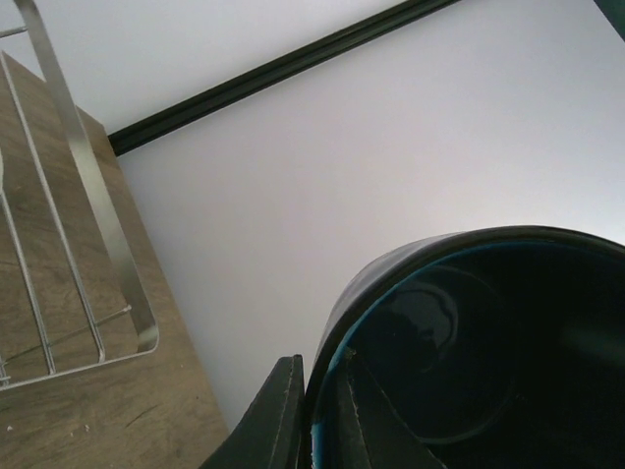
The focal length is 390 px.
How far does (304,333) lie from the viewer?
2.116ft

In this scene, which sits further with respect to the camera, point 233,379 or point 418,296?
point 233,379

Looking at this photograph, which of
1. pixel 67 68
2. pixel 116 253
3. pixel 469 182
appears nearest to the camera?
pixel 116 253

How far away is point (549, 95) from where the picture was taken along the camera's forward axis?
0.703 meters

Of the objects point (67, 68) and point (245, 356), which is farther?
point (245, 356)

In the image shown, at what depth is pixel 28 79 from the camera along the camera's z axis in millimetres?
488

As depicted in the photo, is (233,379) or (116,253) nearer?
(116,253)

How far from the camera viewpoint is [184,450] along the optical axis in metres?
0.426

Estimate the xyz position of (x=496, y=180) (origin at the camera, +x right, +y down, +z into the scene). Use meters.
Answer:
(0.327, -0.096, 0.678)

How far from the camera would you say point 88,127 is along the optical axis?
0.598 metres

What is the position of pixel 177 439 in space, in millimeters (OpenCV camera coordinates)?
(-151, 228, 425)

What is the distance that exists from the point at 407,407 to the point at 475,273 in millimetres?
57

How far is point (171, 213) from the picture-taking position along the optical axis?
69.1 cm

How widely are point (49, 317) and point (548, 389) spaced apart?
1.189 ft

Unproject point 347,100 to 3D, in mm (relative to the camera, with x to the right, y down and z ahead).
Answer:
(65, -248, 716)

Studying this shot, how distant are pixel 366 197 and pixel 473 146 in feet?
0.713

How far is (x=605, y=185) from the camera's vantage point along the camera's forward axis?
0.669 m

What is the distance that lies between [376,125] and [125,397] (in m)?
0.574

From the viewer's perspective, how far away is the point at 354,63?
72.9cm

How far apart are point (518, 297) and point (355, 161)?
587 millimetres

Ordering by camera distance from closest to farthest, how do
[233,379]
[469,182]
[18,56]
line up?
1. [18,56]
2. [233,379]
3. [469,182]

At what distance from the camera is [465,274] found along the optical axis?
0.135 metres
